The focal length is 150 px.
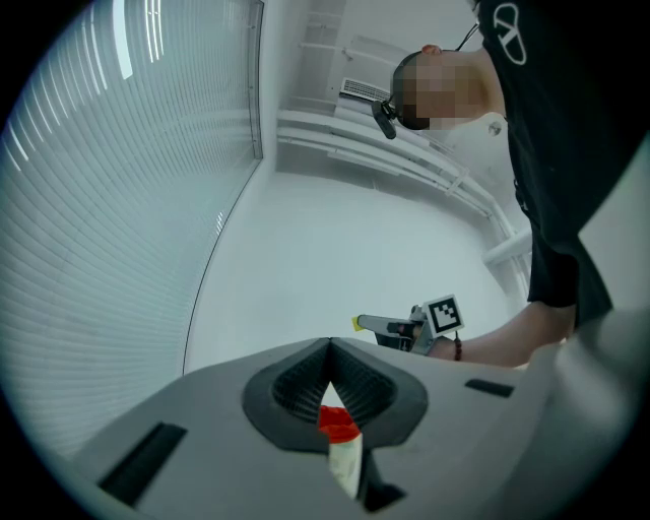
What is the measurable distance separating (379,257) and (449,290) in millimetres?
787

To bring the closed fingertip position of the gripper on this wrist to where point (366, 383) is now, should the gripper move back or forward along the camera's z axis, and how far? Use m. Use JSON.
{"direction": "back", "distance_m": 0.045}

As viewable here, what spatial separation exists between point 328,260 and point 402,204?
116.9cm

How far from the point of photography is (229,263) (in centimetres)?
84.0

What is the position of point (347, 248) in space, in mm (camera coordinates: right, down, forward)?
(177, -86, 1177)

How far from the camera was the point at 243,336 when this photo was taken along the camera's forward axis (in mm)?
777

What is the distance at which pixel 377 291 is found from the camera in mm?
1057

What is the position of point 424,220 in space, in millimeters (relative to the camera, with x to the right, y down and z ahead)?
(1121, -437, 1534)

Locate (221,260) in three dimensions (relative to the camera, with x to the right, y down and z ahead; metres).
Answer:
(-0.566, 0.006, 0.749)

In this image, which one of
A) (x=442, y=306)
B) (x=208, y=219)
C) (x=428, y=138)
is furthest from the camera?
(x=428, y=138)

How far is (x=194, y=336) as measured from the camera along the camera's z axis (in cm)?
51.3

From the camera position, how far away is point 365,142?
1.26 metres

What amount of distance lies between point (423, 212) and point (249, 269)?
1897 mm

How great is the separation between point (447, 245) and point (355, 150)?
4.614ft

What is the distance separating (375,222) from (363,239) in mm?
253

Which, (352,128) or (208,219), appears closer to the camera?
(208,219)

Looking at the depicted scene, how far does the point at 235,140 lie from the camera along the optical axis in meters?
0.66

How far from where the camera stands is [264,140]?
97.7 centimetres

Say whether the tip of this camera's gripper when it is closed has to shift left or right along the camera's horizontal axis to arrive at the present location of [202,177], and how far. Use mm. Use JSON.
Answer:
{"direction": "left", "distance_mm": 530}

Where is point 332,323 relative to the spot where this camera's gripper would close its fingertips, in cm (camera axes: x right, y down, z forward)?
(3.9, 34.8, 80.3)

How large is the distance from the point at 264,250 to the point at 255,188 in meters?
0.49

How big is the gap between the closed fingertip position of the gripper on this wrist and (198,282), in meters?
0.75

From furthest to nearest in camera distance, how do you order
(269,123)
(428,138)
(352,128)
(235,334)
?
(428,138)
(352,128)
(269,123)
(235,334)

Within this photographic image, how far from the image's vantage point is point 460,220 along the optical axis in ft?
5.79

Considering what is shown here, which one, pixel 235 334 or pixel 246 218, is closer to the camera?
pixel 235 334

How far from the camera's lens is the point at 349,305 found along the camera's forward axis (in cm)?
98.3

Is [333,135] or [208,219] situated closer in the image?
[208,219]
